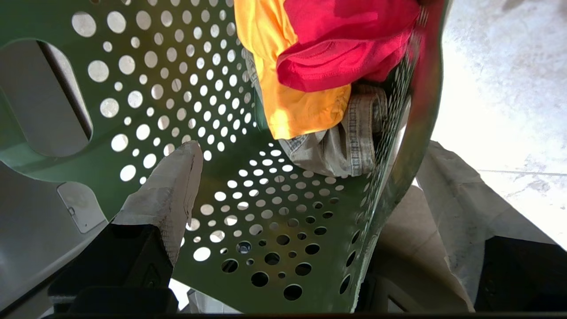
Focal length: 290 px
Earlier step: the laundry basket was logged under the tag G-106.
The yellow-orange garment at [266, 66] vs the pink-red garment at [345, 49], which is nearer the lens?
The pink-red garment.

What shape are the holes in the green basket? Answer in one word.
Round

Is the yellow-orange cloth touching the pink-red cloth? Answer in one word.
Yes

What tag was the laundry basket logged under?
The laundry basket was logged under the tag G-106.

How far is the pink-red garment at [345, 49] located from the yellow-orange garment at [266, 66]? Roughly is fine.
12 centimeters.

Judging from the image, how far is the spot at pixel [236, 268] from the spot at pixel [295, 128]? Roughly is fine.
18 centimeters.

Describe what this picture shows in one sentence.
A gripper's two fingers reach over a green perforated basket that holds pink-red, yellow-orange and greyish patterned cloth, with a pale marbled surface to the right.

